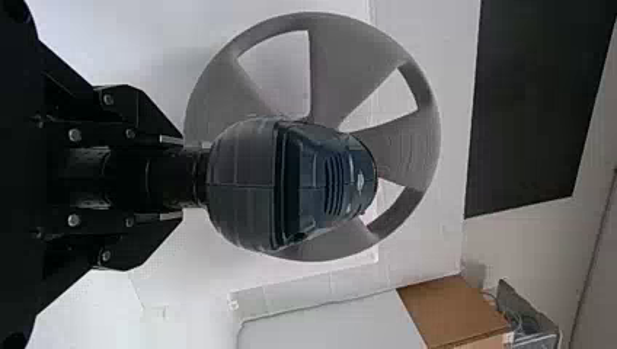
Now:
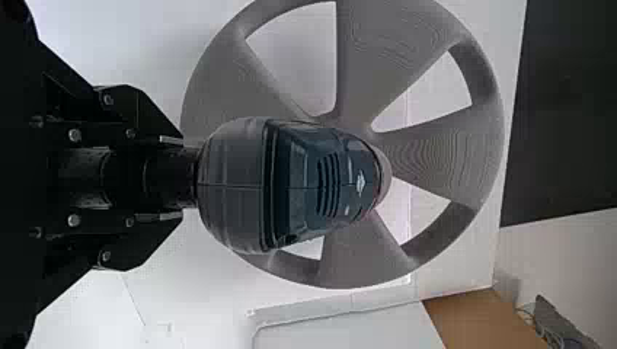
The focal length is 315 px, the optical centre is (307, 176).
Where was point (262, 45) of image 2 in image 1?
[250, 63]
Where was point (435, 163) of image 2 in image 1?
[390, 156]
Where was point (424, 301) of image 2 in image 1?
[398, 289]
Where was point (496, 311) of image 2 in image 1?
[463, 295]
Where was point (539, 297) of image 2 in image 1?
[501, 281]
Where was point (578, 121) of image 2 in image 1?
[528, 121]
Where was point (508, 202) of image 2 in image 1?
[471, 195]
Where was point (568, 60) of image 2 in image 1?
[517, 66]
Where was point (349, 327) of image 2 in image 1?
[330, 317]
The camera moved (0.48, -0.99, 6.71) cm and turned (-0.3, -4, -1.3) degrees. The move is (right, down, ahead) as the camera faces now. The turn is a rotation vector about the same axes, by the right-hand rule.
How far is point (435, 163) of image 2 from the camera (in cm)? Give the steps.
In image 1: (390, 156)
Lens distortion: small
With the camera's turn undone = (390, 156) rotated by (0.3, 4, 1.3) degrees = (414, 156)
Disparity in x = 414 - 435 = -21 px
Pixels from centre = 414 - 307 = 107 px
Depth = (focal length * move right - pixels from centre * move ahead) / disparity = (315 * 0.48 - 107 * 6.71) / (-21) = (151.2 - 717.97) / (-21) = -566.77 / (-21) = 27.0 cm
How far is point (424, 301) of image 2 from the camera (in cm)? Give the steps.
In image 1: (398, 289)
Lens distortion: small
With the camera's turn undone = (398, 289) rotated by (0.3, 4, 1.3) degrees = (420, 292)
Disparity in y = 292 - 301 = -9 px, too small to triangulate
Depth by eye: about 124.6 cm
